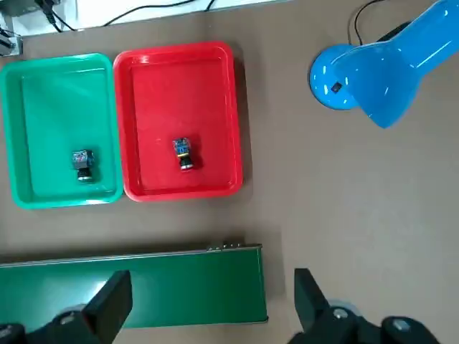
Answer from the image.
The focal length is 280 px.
Width of the red tray seen at (x=176, y=91) please. Report lengths in millimeters. Format: JSON
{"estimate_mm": 260}
Camera distance of the red tray seen at (x=176, y=91) in millimeters? Format: JSON
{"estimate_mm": 625}
The green tray seen at (x=58, y=100) and the red tray seen at (x=176, y=91): distance in millimeters? Format: JSON
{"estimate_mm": 279}
